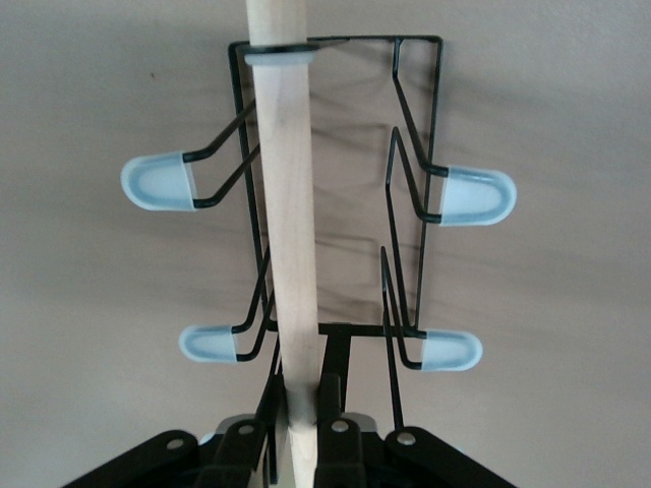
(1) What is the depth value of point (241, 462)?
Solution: 9.8 centimeters
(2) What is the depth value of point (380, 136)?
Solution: 26.8 centimeters
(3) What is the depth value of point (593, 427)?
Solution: 38.0 centimeters
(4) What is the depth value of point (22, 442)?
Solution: 49.1 centimeters
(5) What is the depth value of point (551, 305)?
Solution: 31.9 centimeters
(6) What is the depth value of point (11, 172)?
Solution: 31.0 centimeters
